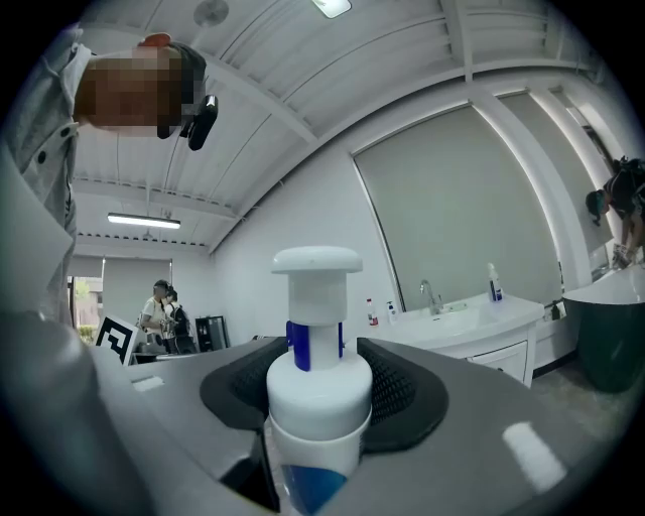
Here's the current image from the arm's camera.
From the lens, the surface at [253, 197] is about 2.0 meters away.
The surface at [415, 290] appears at a camera distance of 1.1 meters.
The camera is separated from the surface at [392, 147] by 1.3 meters.
The surface at [359, 324] lies at roughly 1.2 meters from the camera.
